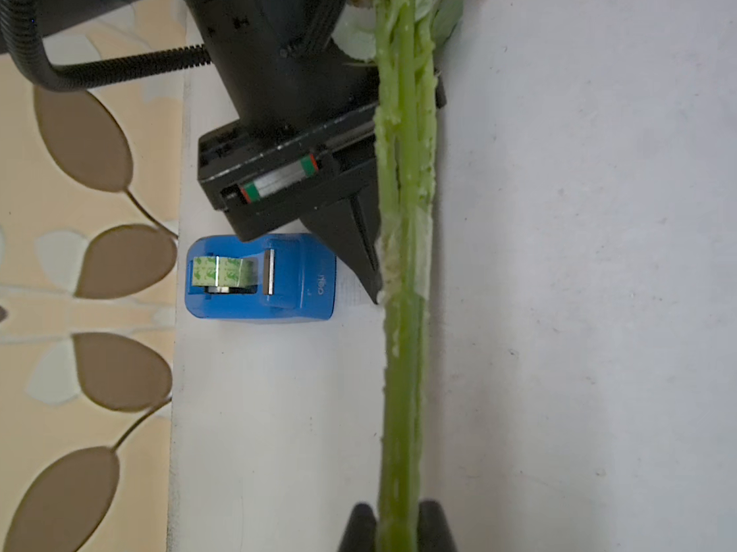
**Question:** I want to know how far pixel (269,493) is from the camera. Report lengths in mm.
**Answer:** 327 mm

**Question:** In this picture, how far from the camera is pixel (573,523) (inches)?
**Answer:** 6.7 in

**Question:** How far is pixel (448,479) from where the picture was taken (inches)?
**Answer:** 8.4 in

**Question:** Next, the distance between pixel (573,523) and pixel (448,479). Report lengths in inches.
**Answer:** 2.4 in

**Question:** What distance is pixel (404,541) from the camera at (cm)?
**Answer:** 7.5 cm

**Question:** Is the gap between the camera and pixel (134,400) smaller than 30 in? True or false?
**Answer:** true

